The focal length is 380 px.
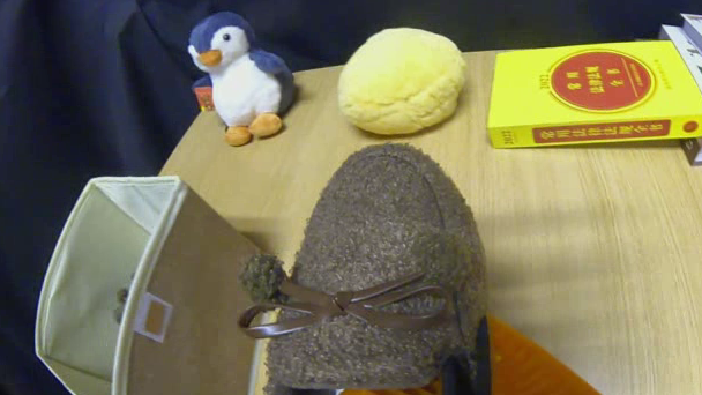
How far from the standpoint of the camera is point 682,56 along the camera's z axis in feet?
1.01

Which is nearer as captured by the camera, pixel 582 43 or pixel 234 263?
pixel 234 263

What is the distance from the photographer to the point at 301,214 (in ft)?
1.54

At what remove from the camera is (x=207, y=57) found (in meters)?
0.50

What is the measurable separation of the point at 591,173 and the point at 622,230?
8.4 cm

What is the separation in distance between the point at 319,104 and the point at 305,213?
230mm

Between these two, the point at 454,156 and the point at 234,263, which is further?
the point at 454,156

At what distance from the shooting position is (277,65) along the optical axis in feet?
1.75

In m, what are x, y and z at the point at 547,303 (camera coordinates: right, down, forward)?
(0.167, 0.113, 0.292)

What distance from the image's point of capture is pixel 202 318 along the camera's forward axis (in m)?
0.30

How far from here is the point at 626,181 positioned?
31.8cm

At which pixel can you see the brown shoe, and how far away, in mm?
(383, 268), 135 mm

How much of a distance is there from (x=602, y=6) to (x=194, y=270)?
68.1cm

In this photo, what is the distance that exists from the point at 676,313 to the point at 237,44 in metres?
0.66

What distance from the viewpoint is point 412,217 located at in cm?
14.8

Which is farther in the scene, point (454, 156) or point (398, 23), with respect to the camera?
point (398, 23)

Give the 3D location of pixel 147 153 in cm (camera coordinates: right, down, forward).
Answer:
(-59.1, -12.1, 95.8)

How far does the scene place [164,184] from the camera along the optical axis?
31.2 centimetres
